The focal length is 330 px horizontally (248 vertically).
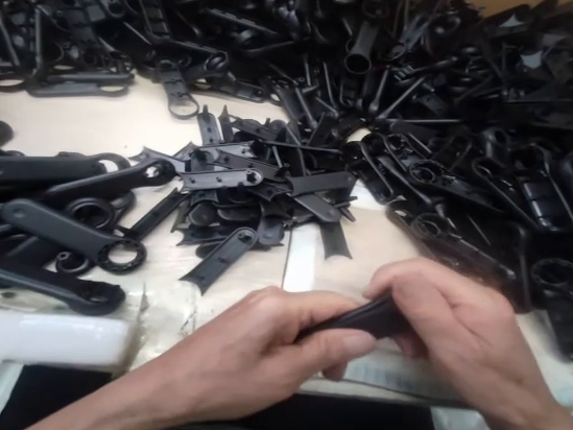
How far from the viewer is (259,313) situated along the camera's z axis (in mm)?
165

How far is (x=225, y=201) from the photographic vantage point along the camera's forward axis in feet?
0.86

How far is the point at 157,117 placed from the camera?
350 mm

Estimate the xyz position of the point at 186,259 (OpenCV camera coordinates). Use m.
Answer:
(-0.076, 0.045, 0.253)

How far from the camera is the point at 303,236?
0.28 m

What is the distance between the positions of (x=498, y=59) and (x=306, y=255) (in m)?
0.43

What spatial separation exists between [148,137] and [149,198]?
0.10 meters

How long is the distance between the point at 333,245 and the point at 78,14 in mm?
405

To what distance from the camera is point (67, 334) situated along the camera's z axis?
0.19 meters

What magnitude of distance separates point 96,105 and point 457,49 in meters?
0.46

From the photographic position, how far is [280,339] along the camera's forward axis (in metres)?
0.17

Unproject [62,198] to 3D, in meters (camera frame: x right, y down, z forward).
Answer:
(-0.158, -0.015, 0.228)

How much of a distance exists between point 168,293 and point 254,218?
0.312ft

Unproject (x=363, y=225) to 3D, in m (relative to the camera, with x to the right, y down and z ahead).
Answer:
(0.072, 0.013, 0.305)

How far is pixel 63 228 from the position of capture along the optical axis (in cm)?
21.0

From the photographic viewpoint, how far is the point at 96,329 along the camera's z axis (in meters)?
0.19

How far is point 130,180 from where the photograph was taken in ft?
0.83
